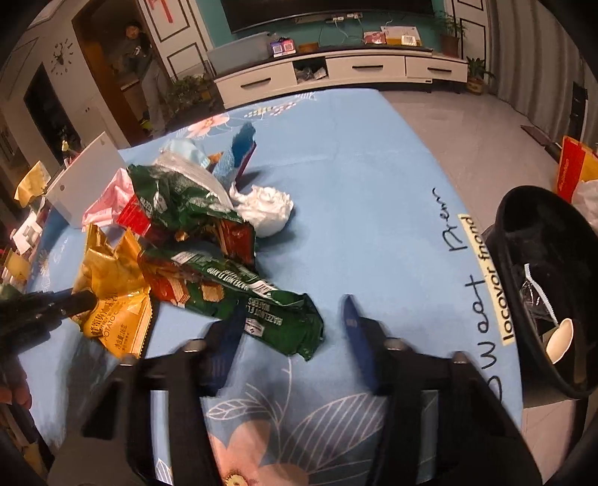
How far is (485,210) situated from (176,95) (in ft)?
7.30

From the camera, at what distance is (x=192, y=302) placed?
151 mm

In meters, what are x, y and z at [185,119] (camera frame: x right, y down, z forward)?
(-0.843, -0.943, 1.423)

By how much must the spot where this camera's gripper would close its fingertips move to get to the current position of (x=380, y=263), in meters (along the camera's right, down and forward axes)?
(0.057, -0.023, 0.021)

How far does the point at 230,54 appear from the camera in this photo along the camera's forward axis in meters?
1.26

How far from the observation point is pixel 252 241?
129 millimetres

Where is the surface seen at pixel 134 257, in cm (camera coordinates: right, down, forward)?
(-13.3, 1.2, 15.6)

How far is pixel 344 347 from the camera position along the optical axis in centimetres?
12.3

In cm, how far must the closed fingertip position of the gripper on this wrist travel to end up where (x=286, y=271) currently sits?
3.9

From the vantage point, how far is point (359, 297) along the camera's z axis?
5.50 inches

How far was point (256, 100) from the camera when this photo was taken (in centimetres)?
153.6

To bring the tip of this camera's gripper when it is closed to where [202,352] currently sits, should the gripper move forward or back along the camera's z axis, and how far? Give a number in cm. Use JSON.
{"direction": "back", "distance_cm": 5.8}

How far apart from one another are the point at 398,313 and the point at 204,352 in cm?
11.0

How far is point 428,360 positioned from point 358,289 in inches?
3.11

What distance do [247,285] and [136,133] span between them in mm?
3129

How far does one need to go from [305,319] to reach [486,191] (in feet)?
3.14

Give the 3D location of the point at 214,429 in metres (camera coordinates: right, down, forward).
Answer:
(-0.051, 0.118, 0.103)

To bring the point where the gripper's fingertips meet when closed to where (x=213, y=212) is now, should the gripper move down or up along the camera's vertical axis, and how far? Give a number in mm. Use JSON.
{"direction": "up", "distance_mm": 54}

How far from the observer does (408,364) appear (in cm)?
6.5

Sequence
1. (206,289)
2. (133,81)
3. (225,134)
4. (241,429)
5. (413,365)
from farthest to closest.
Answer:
(133,81) > (225,134) > (206,289) > (241,429) > (413,365)

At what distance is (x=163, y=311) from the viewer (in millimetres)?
165

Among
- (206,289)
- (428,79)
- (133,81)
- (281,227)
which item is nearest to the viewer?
(206,289)

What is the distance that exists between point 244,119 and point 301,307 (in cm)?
38.2

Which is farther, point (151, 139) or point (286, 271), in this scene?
point (151, 139)

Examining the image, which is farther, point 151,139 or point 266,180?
point 151,139

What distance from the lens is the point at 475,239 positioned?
138 millimetres

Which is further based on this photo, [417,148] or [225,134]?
[225,134]
